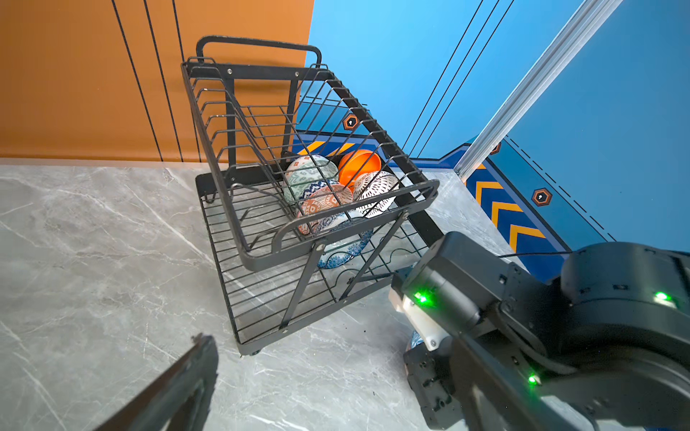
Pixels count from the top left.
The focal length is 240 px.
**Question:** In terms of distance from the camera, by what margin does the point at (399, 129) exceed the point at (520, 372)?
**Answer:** approx. 48.0cm

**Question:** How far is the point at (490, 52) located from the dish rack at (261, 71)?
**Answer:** approx. 52.9cm

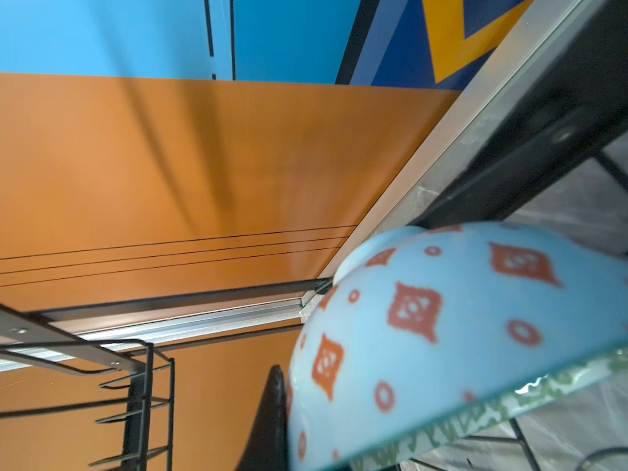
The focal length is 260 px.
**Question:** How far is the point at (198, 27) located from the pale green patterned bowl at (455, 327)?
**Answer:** approx. 15.7cm

